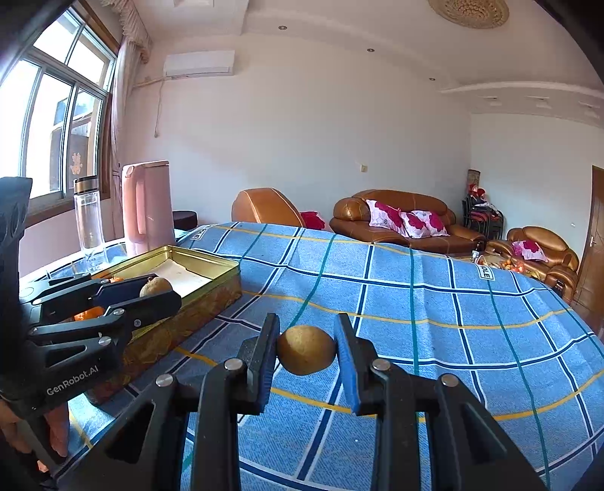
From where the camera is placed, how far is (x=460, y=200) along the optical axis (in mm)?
3439

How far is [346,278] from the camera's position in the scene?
378 millimetres

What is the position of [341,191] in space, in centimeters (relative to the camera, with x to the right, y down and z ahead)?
(46.0, -84.8, 277.0)

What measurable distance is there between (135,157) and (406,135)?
137.03 inches

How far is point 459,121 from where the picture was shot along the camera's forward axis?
2.91 m

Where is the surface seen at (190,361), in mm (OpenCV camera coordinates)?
(-119, 106, 205)

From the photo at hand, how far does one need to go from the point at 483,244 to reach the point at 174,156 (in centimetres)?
410.3

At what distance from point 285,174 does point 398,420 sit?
266.1cm

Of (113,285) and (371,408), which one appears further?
(113,285)

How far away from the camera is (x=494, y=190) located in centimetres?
289.1

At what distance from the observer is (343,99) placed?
2333 millimetres

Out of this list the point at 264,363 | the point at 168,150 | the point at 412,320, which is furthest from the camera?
the point at 168,150

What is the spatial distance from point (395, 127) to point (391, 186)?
863 mm

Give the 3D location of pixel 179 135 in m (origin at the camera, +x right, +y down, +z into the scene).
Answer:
(-1.342, -1.336, 1.950)

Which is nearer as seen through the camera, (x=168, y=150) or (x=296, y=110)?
(x=168, y=150)

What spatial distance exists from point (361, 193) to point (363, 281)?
2.60m

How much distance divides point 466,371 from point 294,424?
195mm

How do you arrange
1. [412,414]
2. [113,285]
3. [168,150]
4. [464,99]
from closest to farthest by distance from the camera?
1. [412,414]
2. [113,285]
3. [168,150]
4. [464,99]

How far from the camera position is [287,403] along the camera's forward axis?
0.17 m

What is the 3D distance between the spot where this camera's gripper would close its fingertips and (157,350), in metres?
0.18

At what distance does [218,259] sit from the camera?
35.4cm

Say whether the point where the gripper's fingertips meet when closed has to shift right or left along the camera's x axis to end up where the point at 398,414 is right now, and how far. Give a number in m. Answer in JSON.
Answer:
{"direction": "right", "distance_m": 0.026}

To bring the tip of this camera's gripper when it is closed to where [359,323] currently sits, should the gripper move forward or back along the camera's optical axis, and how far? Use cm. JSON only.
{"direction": "forward", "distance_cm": 16.1}

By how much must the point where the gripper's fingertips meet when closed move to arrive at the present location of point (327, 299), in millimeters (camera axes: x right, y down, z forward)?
(32, 22, 214)

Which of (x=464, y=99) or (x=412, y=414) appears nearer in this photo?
(x=412, y=414)

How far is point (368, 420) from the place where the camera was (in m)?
0.15

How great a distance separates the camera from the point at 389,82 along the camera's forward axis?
2.38 m
